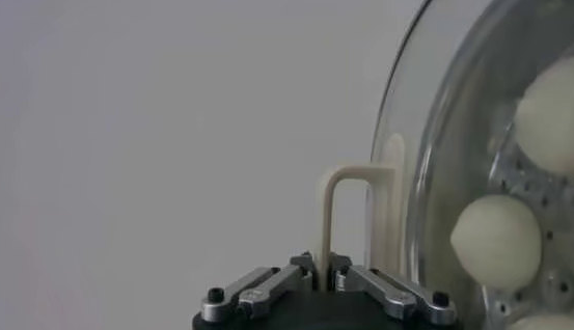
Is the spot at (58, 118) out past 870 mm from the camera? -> no
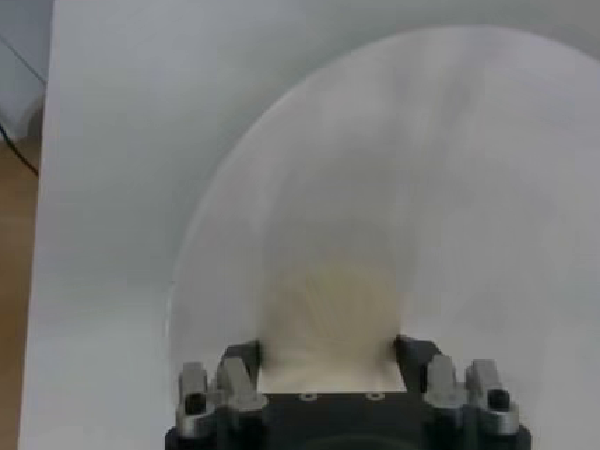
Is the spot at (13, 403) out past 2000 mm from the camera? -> no
